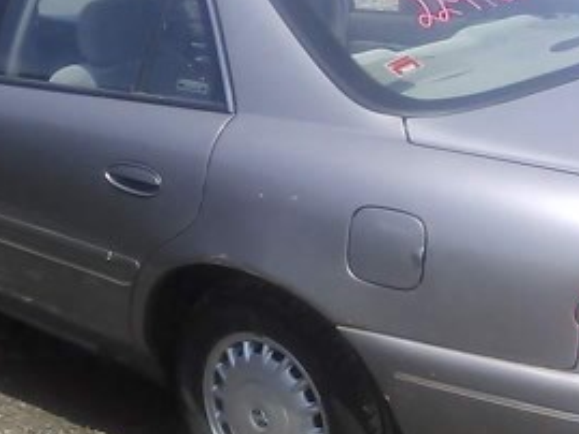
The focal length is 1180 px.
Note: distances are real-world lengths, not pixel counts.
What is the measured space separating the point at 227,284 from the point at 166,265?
0.17m

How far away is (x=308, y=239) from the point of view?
2.70 meters

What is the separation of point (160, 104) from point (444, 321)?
1062 millimetres

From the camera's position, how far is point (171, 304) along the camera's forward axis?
3183 mm

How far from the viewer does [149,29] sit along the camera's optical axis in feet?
10.8

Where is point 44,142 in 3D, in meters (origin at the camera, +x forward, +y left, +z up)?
(3.38, 0.69, 0.21)

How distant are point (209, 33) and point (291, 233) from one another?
0.66 m

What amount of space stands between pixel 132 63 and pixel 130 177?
1.21 ft

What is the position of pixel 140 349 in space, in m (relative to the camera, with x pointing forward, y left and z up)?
(3.30, 0.41, -0.37)

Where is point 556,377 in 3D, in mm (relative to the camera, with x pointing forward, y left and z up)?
(2391, -546, -328)

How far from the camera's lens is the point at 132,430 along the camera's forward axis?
3.72 m

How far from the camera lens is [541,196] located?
7.96 ft

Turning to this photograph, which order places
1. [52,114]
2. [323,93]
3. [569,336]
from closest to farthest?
[569,336] < [323,93] < [52,114]

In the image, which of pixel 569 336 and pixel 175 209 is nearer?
pixel 569 336

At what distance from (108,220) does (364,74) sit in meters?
0.82

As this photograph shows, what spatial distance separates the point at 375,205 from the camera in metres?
2.60

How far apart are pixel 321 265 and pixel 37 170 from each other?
1.10 metres

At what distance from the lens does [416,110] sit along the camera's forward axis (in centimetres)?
274

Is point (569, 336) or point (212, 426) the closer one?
point (569, 336)

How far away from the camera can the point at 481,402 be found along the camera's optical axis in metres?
2.49

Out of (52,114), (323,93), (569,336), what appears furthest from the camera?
(52,114)

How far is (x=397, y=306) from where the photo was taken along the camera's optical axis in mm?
2563
